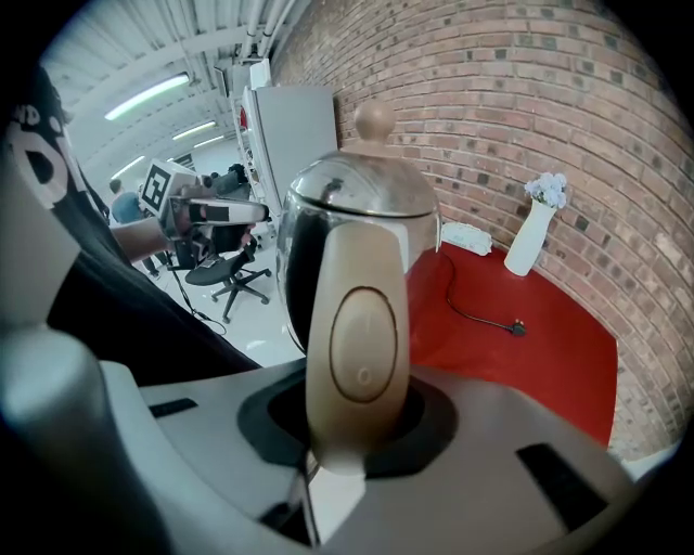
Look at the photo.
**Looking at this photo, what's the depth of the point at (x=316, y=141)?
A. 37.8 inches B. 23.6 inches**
A.

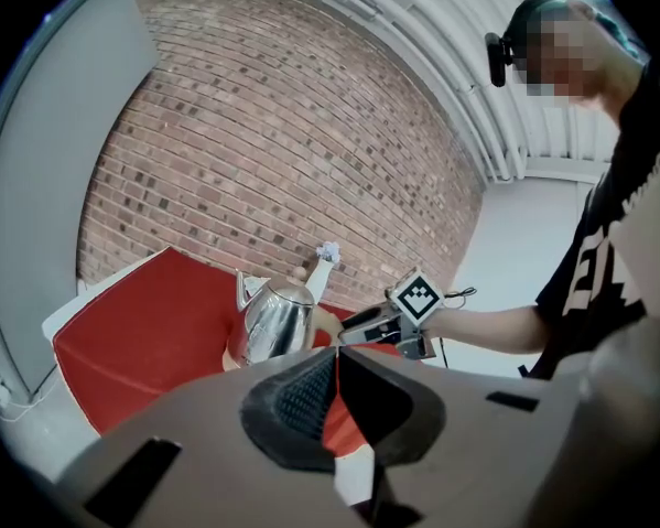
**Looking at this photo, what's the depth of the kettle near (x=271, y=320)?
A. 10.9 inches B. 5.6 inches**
A.

